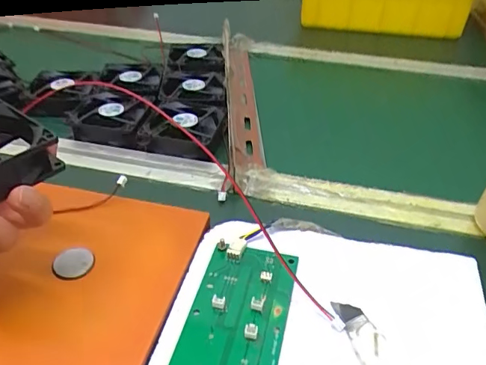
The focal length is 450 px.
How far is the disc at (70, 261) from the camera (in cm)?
33.2
